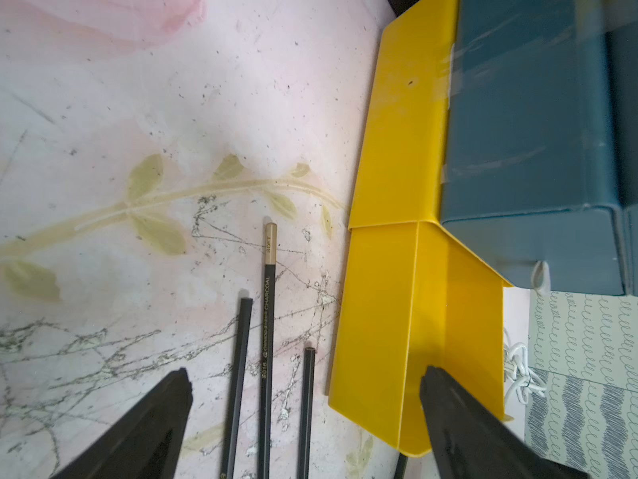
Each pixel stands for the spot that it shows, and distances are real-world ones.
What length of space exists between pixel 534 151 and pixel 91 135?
0.690ft

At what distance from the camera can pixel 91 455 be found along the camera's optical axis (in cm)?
5.9

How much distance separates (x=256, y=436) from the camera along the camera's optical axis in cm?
16.6

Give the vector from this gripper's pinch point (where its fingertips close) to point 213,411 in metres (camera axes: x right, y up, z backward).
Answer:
(-0.055, -0.041, -0.052)

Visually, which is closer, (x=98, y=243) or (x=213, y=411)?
(x=98, y=243)

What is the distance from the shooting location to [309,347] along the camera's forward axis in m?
0.196

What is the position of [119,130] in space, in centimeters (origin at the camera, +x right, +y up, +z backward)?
(-9.6, 4.9, -12.3)

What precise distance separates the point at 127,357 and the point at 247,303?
2.43 inches

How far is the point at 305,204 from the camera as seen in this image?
20.2 cm

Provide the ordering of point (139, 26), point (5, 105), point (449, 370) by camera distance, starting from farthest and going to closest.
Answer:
point (449, 370), point (139, 26), point (5, 105)

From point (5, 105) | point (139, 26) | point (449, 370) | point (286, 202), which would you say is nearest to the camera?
point (5, 105)

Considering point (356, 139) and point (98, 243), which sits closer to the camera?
point (98, 243)

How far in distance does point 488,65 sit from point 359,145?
10.6cm

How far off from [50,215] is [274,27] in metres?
0.176

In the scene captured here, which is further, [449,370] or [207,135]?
[449,370]

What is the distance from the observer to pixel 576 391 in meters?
0.611

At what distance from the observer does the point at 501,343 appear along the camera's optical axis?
0.935ft

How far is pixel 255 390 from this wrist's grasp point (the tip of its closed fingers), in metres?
0.088

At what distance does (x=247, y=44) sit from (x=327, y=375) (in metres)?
0.227

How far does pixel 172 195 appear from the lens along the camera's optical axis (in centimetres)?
13.8

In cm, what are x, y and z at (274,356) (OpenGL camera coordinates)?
(-3.0, -7.2, -17.8)

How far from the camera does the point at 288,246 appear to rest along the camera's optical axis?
18.8 centimetres

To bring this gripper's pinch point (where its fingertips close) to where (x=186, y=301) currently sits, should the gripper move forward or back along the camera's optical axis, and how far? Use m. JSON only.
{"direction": "forward", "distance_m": 0.045}

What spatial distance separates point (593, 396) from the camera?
59.3cm

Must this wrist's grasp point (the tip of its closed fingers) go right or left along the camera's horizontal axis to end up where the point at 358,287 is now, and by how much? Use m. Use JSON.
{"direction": "right", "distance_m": 0.033}

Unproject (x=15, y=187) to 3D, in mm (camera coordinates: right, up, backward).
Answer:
(-120, 19, -99)

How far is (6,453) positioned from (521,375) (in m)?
0.639
